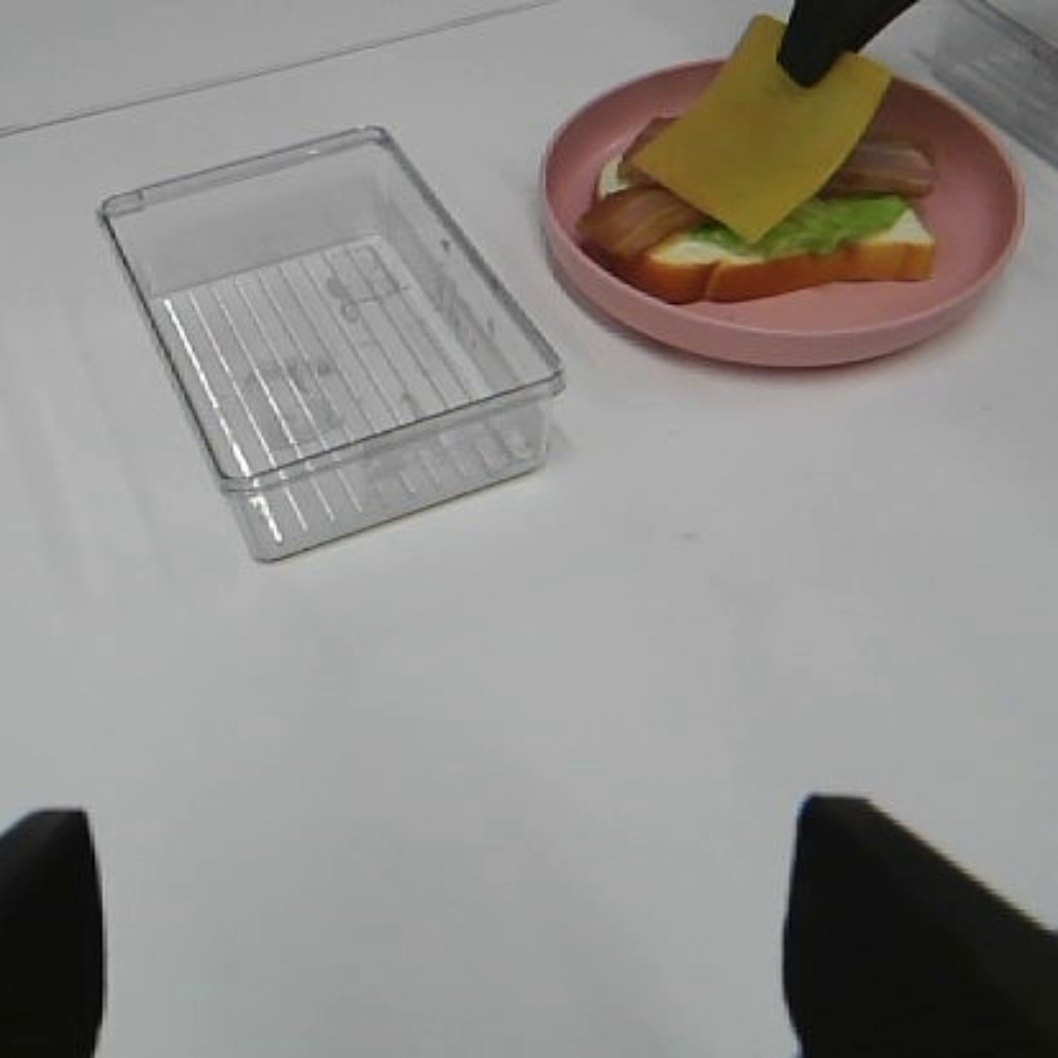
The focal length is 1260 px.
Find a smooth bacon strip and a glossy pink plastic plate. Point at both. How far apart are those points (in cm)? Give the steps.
Smooth bacon strip: pixel (639, 216), depth: about 55.2 cm
Glossy pink plastic plate: pixel (821, 326), depth: about 53.8 cm
Offset across the image: about 9.0 cm
Depth offset = 55.2 - 53.8 = 1.4 cm
Distance = sqrt(offset across the image^2 + depth offset^2) = sqrt(9.0^2 + 1.4^2) = 9.1 cm
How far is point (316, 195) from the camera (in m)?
0.57
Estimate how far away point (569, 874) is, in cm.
38.5
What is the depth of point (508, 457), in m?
0.48
